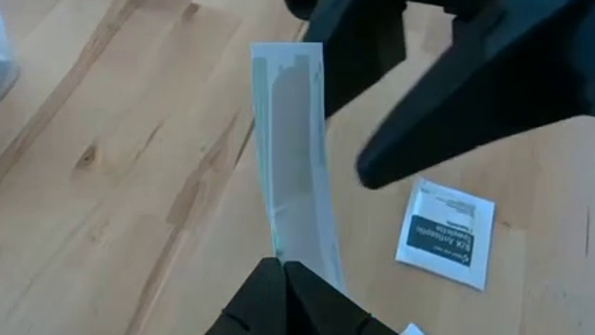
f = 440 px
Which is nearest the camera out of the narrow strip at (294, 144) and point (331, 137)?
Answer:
The narrow strip at (294, 144).
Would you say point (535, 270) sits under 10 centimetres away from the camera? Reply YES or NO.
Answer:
NO
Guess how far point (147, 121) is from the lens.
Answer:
I'd say 27.4 centimetres.
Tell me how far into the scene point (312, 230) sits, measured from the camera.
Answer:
Roughly 12.2 centimetres.
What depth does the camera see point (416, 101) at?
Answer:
Point (416, 101) sits about 11.2 centimetres away.
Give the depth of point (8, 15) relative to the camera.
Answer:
30.6 centimetres, roughly.
